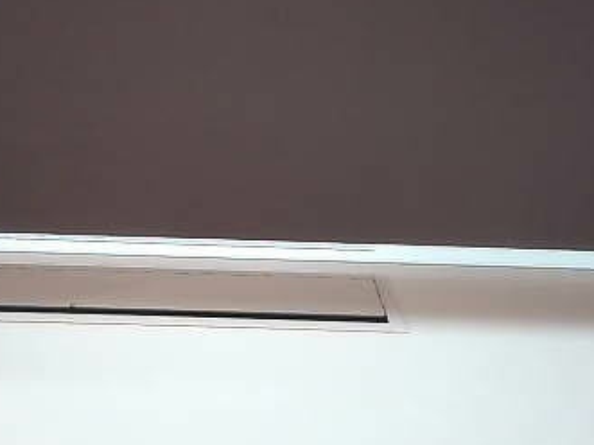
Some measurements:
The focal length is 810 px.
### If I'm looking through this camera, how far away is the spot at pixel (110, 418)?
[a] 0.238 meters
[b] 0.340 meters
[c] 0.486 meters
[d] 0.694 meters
[c] 0.486 meters

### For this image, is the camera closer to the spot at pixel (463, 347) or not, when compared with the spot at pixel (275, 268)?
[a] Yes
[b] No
[a] Yes

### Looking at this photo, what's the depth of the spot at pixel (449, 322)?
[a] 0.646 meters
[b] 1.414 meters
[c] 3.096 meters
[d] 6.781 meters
[a] 0.646 meters

